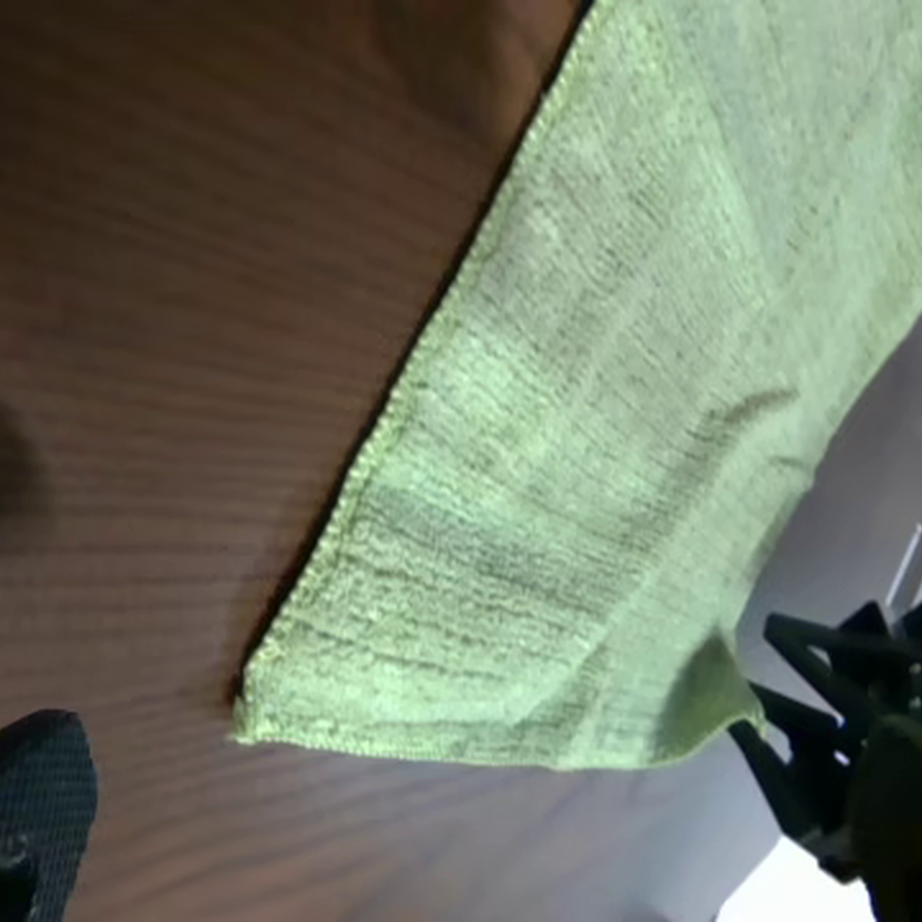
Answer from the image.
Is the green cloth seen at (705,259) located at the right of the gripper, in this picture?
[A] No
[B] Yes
[B] Yes
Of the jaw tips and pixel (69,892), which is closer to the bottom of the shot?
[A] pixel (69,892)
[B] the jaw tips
[A] pixel (69,892)
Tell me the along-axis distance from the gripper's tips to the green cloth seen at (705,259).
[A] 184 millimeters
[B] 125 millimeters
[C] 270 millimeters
[A] 184 millimeters
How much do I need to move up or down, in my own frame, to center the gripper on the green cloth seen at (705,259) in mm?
Up by 17 millimeters.
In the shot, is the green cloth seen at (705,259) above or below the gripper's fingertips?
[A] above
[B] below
[A] above
